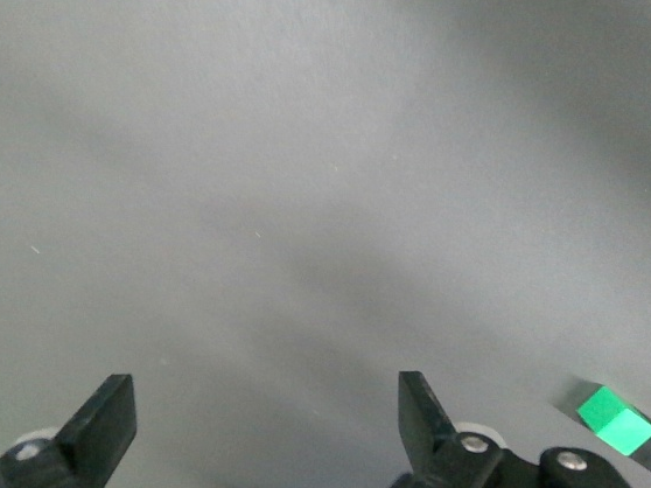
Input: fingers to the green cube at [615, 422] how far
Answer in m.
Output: 0.389
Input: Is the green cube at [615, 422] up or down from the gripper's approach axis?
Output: down
